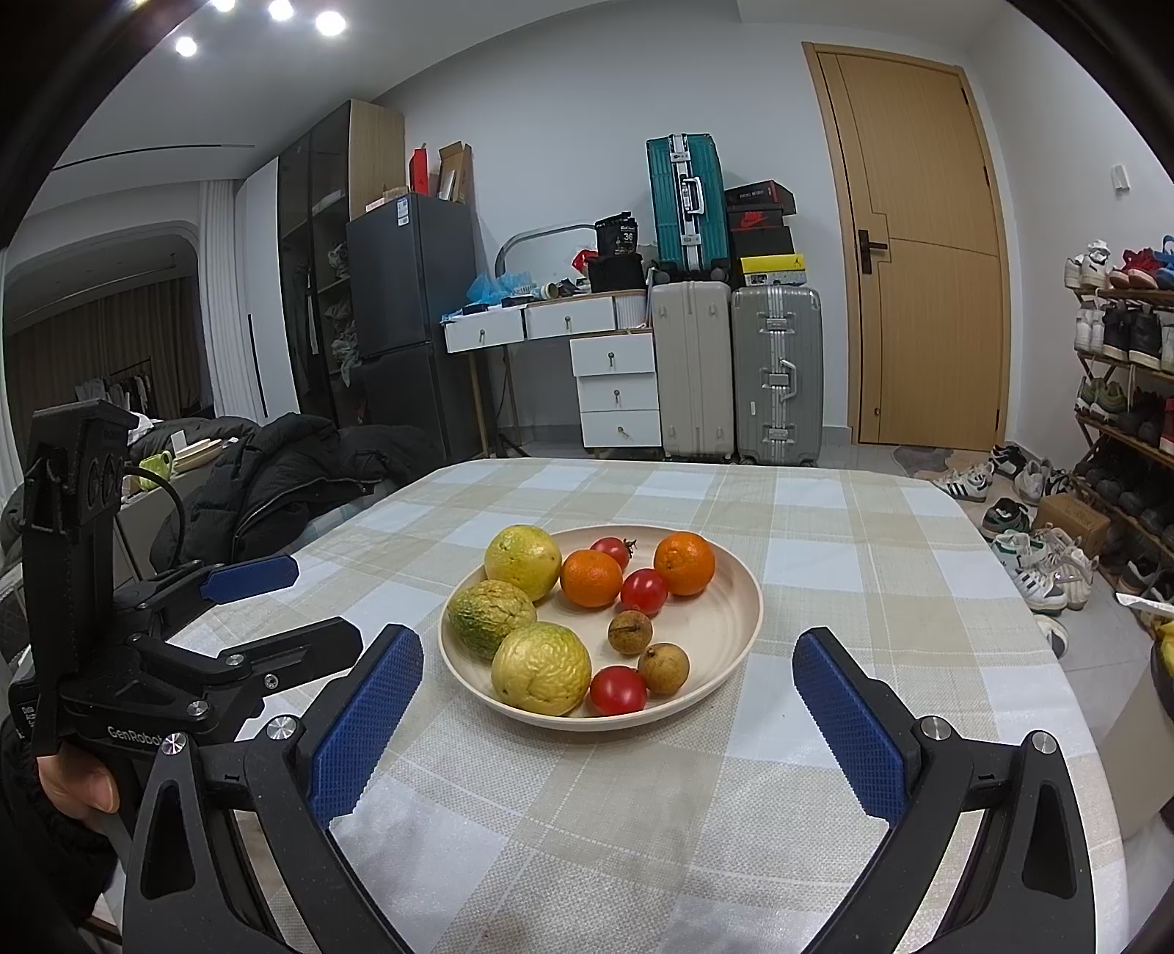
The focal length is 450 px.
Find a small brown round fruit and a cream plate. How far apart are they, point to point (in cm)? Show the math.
Small brown round fruit: at (629, 634), depth ≈ 24.3 cm
Cream plate: at (715, 627), depth ≈ 26.5 cm
Offset across the image ≈ 5.4 cm
Depth offset = 26.5 - 24.3 = 2.2 cm
Distance = sqrt(offset across the image^2 + depth offset^2) = sqrt(5.4^2 + 2.2^2) = 5.8 cm
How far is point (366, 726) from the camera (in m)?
0.068
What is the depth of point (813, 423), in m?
1.631
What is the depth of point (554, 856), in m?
0.140
